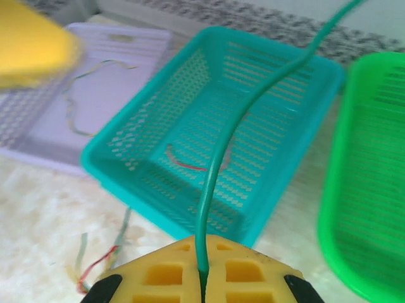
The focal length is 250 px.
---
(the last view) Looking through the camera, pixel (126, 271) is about 0.066 m away.
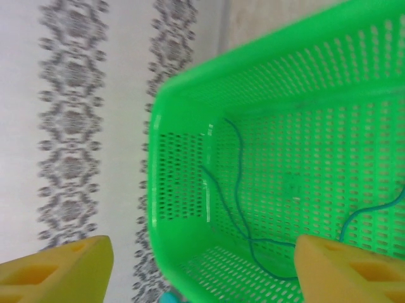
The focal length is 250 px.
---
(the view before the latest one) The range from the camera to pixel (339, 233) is 0.356 m.
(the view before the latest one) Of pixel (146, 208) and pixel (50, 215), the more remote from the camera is pixel (50, 215).
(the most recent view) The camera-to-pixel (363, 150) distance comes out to 0.223 m.
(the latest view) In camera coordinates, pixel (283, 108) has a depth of 0.289 m.
